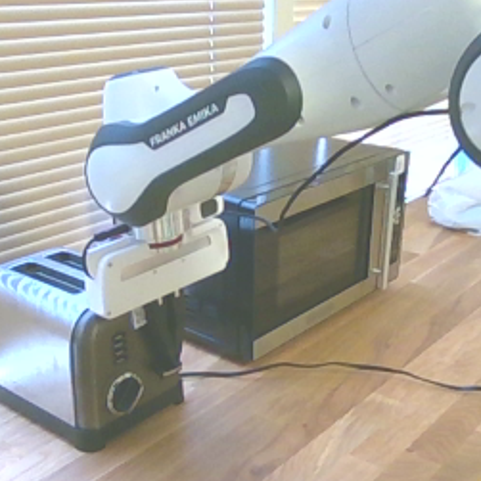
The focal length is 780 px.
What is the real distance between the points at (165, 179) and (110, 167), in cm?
6.0
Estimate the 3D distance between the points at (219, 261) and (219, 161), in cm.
31.8
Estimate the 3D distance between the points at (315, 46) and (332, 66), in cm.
2.1
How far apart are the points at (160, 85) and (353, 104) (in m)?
0.270
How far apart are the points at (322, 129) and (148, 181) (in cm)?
16.8
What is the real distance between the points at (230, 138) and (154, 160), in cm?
8.6
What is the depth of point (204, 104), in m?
0.632
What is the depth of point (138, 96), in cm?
79.5
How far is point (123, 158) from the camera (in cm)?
69.9
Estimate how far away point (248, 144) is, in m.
0.627
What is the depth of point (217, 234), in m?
0.949
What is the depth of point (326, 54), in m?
0.583
